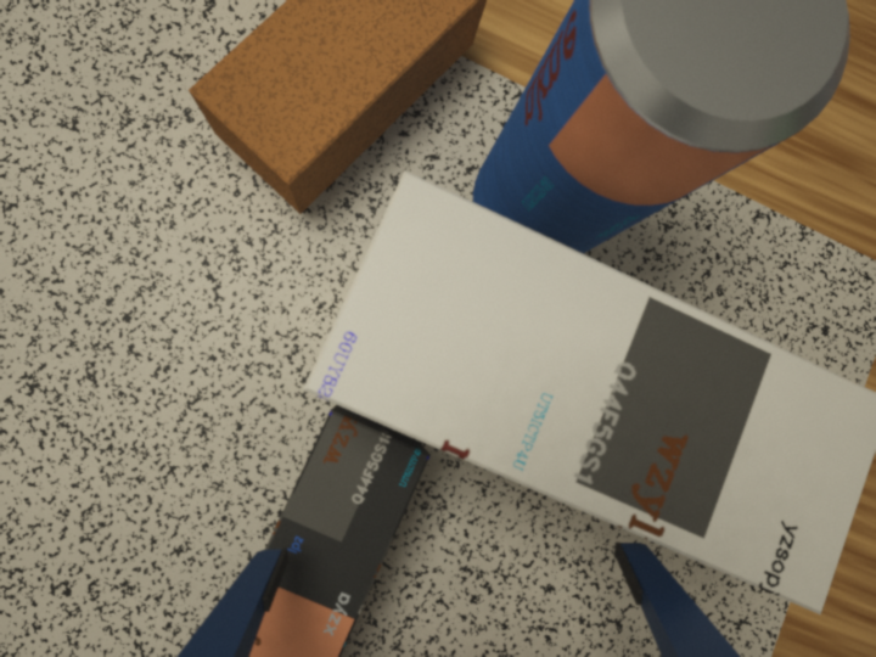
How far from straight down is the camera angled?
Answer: Roughly 8 deg.
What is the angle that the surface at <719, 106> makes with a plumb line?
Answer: Roughly 90 deg.
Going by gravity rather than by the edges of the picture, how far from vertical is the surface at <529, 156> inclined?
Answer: Roughly 0 deg.
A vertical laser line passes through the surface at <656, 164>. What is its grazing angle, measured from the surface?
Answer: Roughly 0 deg.
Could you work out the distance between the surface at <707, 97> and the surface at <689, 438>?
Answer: Roughly 7.9 centimetres.
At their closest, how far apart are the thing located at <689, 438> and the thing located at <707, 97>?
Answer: Roughly 1.5 centimetres.
